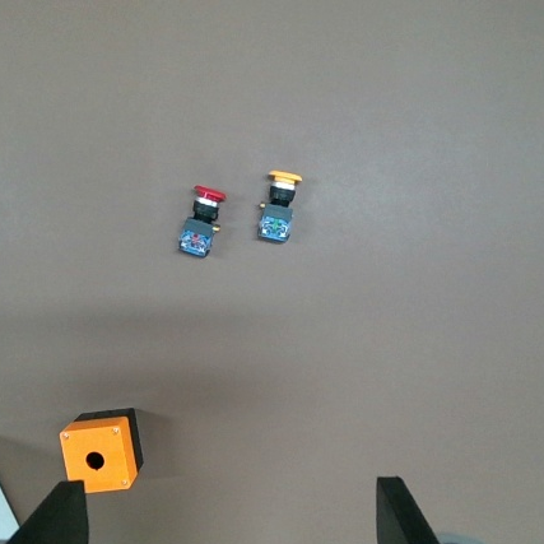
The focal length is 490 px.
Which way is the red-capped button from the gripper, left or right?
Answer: left
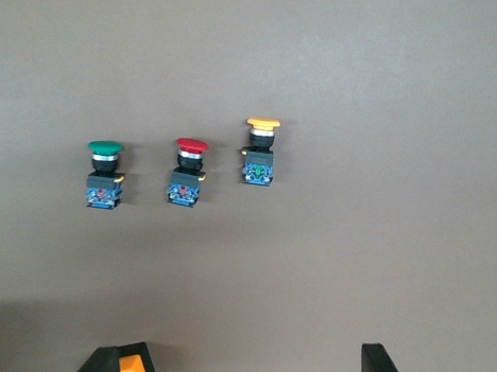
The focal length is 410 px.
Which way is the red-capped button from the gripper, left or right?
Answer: left
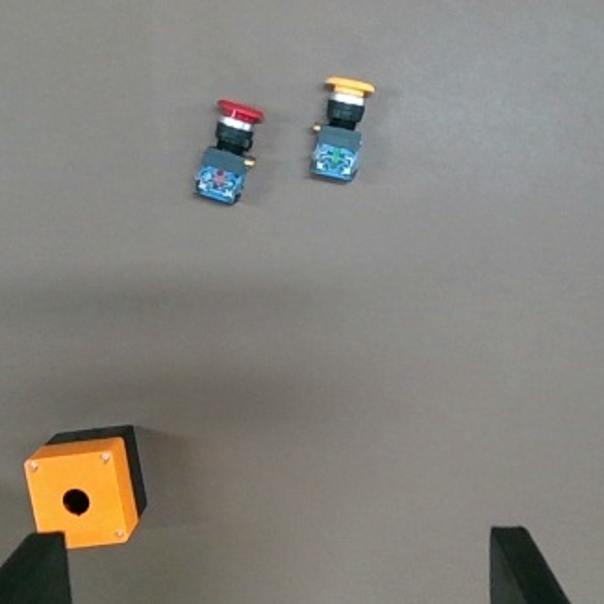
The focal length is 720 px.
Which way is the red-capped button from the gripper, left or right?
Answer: left
